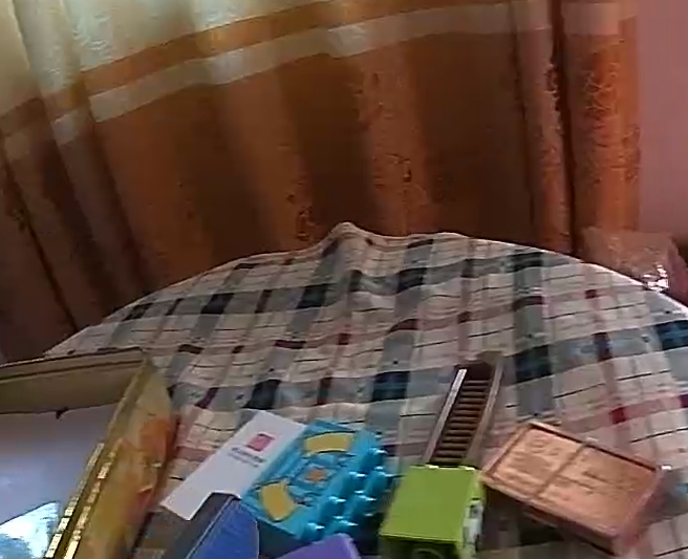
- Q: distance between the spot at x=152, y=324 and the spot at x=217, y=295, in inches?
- approximately 2.3 in
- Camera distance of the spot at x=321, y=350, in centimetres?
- approximately 41.0 cm
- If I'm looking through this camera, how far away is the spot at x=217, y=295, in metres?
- approximately 0.506 m
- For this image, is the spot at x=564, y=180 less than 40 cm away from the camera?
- no
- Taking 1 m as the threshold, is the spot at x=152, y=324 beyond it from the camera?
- no
